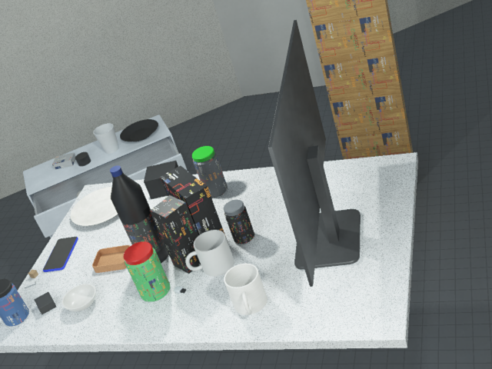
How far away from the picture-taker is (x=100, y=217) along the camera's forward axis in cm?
233.1

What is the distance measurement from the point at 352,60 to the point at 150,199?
3.859 ft

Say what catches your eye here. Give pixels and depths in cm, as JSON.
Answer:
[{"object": "box", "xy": [176, 231], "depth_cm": 191.3}]

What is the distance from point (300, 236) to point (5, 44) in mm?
2880

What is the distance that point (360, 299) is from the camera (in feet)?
5.690

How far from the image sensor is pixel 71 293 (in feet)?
6.626

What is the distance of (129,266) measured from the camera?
186.7 cm

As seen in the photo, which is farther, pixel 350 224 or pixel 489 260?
pixel 489 260

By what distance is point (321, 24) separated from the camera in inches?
117.38

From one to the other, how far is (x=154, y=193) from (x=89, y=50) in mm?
2021

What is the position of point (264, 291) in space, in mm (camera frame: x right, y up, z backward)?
(44, -264, -1799)

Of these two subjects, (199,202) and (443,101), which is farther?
(443,101)

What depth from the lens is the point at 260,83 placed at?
14.659ft

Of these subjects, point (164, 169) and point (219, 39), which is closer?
point (164, 169)

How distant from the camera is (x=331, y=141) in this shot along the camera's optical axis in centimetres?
385.7

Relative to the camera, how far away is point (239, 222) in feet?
6.492

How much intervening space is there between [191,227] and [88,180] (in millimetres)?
1317

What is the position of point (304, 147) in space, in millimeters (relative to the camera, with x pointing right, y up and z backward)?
(140, 90, -1763)
